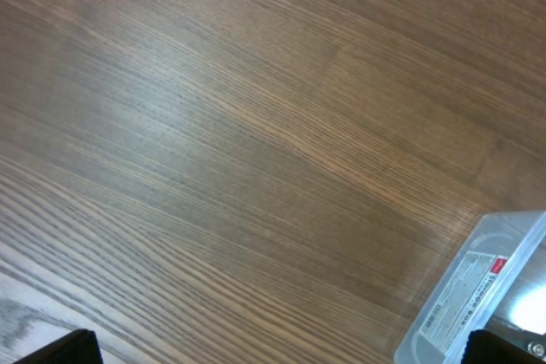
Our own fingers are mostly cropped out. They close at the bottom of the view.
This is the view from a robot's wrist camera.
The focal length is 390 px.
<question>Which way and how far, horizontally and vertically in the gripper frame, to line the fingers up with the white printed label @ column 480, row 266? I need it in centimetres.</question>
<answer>Move the gripper 14.6 cm to the right and 9.0 cm down.</answer>
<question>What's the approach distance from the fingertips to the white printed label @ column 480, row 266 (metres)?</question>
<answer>0.169 m from the fingertips.</answer>
